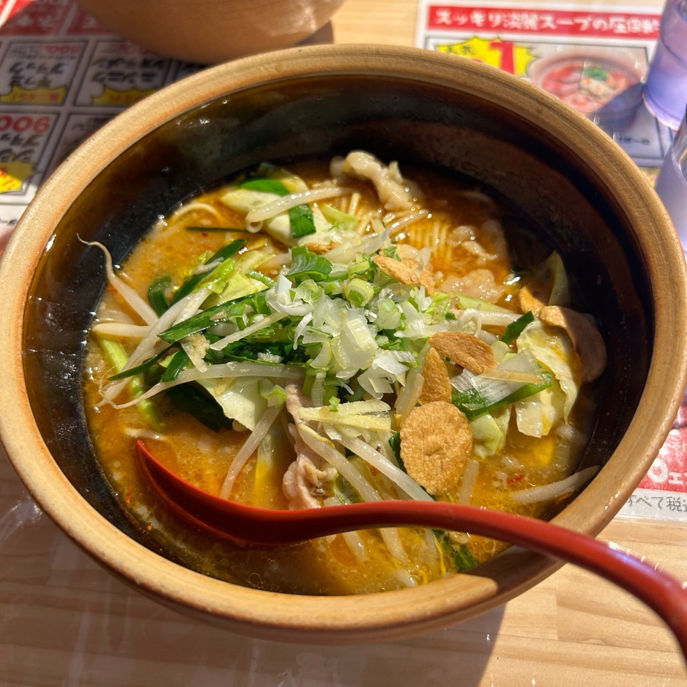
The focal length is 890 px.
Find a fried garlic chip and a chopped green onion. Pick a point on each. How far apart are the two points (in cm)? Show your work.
Fried garlic chip: pixel (436, 446), depth ~ 27.8 cm
Chopped green onion: pixel (485, 406), depth ~ 29.1 cm
Offset across the image ~ 2.1 cm
Depth offset = 29.1 - 27.8 = 1.3 cm
Total distance = sqrt(offset across the image**2 + depth offset**2) = sqrt(2.1**2 + 1.3**2) = 2.5 cm
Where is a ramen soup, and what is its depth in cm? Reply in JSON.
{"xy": [341, 370], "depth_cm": 28.7}
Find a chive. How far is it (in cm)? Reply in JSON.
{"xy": [215, 316], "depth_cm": 30.6}
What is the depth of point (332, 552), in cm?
28.3
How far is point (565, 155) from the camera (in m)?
0.30
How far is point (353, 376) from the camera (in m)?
0.29
